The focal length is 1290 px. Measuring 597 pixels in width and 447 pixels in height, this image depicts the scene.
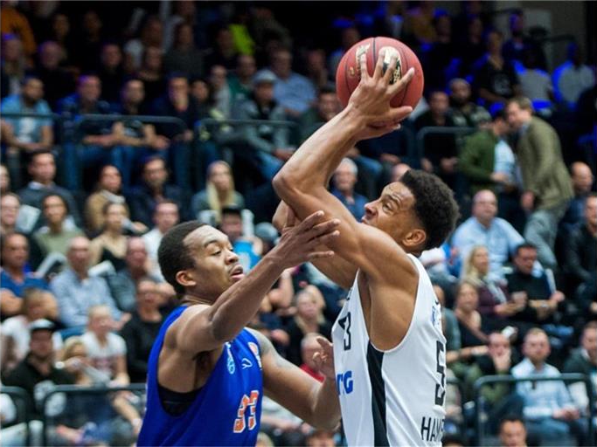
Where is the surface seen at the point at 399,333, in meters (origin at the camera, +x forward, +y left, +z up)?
(4.89, -0.38, -0.42)

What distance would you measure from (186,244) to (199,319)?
59cm

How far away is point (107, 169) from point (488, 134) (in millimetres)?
3849

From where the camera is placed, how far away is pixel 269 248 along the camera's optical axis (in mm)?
10602

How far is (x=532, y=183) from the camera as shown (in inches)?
485

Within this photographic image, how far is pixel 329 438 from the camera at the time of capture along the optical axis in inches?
348

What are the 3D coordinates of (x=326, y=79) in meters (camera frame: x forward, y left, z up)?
(13.16, -0.29, 1.48)

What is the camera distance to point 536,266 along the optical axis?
1149cm

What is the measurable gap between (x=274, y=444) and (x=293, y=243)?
172 inches

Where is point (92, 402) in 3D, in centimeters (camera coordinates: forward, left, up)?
(856, 137, -119)

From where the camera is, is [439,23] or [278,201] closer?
[278,201]

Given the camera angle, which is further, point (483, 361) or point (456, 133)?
point (456, 133)

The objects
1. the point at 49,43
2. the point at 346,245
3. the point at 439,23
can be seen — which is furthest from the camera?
the point at 439,23

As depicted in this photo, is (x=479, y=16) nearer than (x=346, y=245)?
No

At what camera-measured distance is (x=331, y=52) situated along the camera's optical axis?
14.2 m

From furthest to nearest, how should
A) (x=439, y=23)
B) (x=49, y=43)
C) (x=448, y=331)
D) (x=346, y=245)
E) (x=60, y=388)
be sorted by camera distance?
(x=439, y=23)
(x=49, y=43)
(x=448, y=331)
(x=60, y=388)
(x=346, y=245)

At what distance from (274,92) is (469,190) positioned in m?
2.14

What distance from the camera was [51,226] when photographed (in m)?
10.2

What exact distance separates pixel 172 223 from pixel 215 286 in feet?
15.9

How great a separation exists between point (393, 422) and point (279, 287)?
5.22 meters

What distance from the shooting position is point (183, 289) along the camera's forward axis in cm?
555

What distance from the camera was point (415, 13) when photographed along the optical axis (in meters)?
14.5

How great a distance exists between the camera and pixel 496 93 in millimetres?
13718
